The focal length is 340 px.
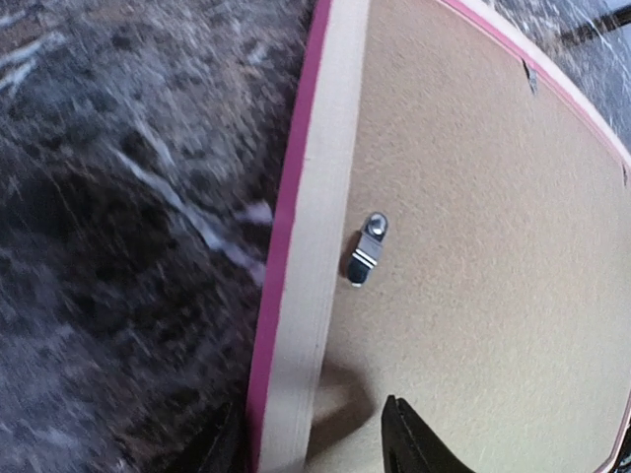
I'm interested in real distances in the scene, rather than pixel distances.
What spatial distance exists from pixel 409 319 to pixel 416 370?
2.0cm

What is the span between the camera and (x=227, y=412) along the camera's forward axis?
3.21 inches

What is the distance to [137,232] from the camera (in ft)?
0.289

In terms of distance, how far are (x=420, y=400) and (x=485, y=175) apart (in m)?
0.097

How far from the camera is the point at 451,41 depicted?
13.3 cm

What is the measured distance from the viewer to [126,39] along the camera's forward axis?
86 mm

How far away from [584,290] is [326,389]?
7.16 inches

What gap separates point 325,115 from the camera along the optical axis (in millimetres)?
102

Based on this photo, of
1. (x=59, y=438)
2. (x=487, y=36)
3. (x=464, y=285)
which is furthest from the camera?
(x=487, y=36)

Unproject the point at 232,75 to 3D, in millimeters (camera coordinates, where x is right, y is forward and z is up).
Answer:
(-24, 99, 52)

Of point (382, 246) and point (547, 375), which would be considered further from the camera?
point (547, 375)

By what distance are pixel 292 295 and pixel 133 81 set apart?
8.1 centimetres

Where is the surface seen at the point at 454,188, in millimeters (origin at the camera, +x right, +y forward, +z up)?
(58, 124, 19)

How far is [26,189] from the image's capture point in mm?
75

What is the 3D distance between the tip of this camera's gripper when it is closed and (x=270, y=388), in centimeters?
1.8

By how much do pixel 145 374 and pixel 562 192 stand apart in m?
0.219

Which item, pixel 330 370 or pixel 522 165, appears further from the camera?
pixel 522 165

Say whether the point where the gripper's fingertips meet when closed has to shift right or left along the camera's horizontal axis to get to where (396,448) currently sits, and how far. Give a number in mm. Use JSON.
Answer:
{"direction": "right", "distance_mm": 21}

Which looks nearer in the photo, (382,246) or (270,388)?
(270,388)

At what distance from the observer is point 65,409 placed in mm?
76

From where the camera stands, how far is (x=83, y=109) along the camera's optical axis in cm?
8.2

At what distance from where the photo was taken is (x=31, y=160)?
7.6 cm

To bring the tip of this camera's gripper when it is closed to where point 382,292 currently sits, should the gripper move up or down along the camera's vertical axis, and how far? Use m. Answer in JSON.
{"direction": "up", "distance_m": 0.036}

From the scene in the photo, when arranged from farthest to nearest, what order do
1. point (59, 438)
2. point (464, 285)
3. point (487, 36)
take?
point (487, 36) → point (464, 285) → point (59, 438)

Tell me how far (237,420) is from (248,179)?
7.1 cm

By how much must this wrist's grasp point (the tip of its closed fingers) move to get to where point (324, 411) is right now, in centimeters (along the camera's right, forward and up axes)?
(0.3, 0.7, -0.2)

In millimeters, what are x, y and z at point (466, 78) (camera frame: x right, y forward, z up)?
(75, 134, 74)
